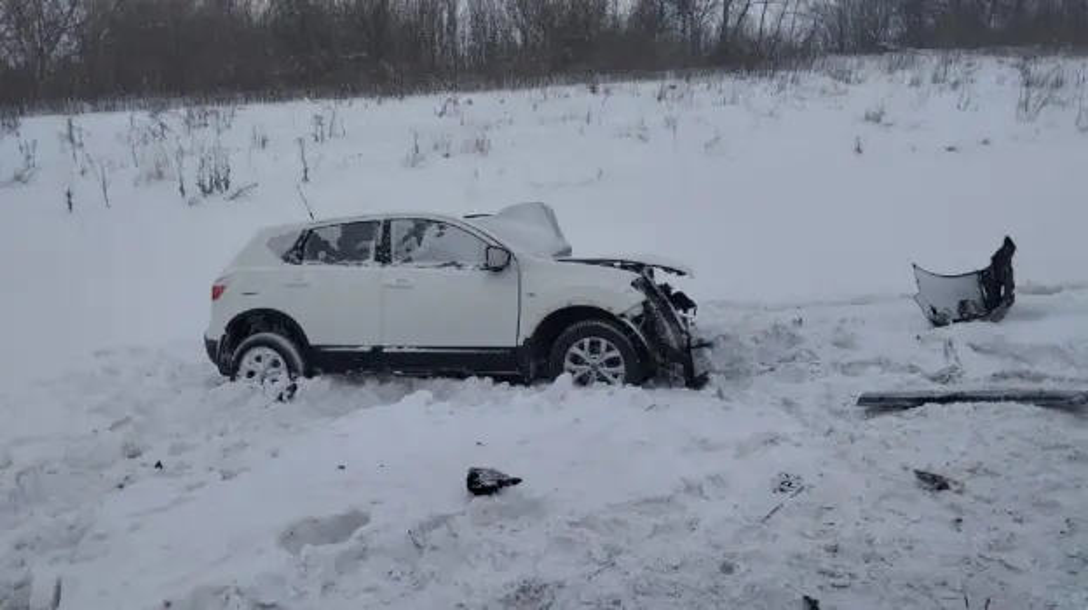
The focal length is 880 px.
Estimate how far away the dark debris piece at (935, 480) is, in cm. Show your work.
Opposite edges: (913, 473), (957, 485)
Real span ~ 25.2 cm
Apparent span = sqrt((957 - 913)**2 + (485 - 473)**2) = 46 px
Distance = focal length * real span / apparent span = 880 * 25.2 / 46 = 482.1 cm
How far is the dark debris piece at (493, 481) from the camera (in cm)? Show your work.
Opposite edges: (466, 478), (522, 480)
Real span ~ 31.3 cm
Apparent span = sqrt((522 - 466)**2 + (480 - 478)**2) = 56 px
Distance = focal length * real span / apparent span = 880 * 31.3 / 56 = 491.9 cm
